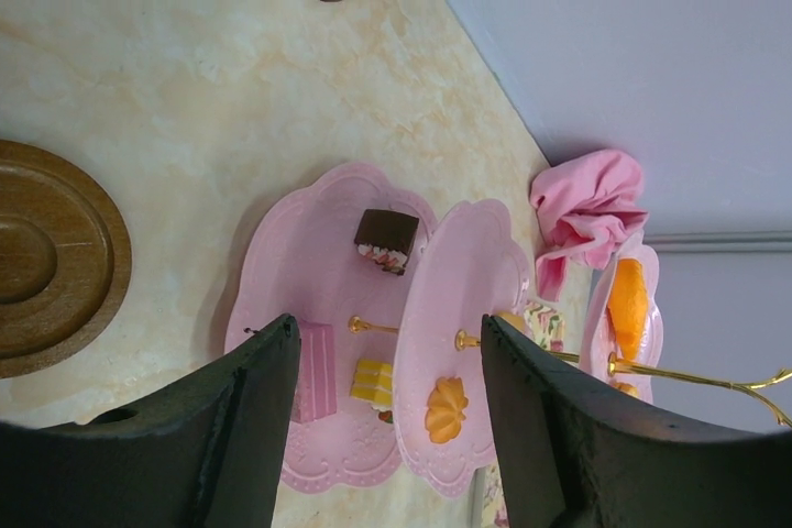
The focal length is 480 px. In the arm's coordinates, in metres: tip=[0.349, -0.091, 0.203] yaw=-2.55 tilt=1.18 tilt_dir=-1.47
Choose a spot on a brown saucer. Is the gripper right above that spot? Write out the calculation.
Brown saucer: at (23, 257)
Going straight down, the gripper lands at: (139, 314)
Offset right in the picture ~ -0.058 m
Offset up in the picture ~ 0.028 m
Picture right, in the arm's axes = (cos(yaw), sin(yaw)) = (cos(-2.55), sin(-2.55)) = (-0.830, -0.558)
Picture up, in the arm's axes = (-sin(yaw), cos(yaw)) = (0.558, -0.830)
Move = offset right * picture right + offset up * picture up = -0.058 * (-0.830, -0.558) + 0.028 * (0.558, -0.830) = (0.064, 0.009) m
New position = tip + move = (0.349, -0.091) + (0.064, 0.009) = (0.413, -0.082) m
Distance to move = sqrt(0.064**2 + 0.009**2) = 0.065 m
Lined up (within 0.02 m)? 0.065 >= 0.02, so no
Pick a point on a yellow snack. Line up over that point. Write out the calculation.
Yellow snack: at (629, 290)
Going straight down, the gripper lands at: (139, 314)
Offset right in the picture ~ 0.161 m
Offset up in the picture ~ 0.014 m
Picture right, in the arm's axes = (cos(yaw), sin(yaw)) = (cos(-2.55), sin(-2.55)) = (-0.830, -0.558)
Picture up, in the arm's axes = (-sin(yaw), cos(yaw)) = (0.558, -0.830)
Move = offset right * picture right + offset up * picture up = 0.161 * (-0.830, -0.558) + 0.014 * (0.558, -0.830) = (-0.126, -0.101) m
New position = tip + move = (0.349, -0.091) + (-0.126, -0.101) = (0.223, -0.192) m
Distance to move = sqrt((-0.126)**2 + (-0.101)**2) = 0.161 m
Lined up to begin with (within 0.02 m)? 0.161 >= 0.02, so no
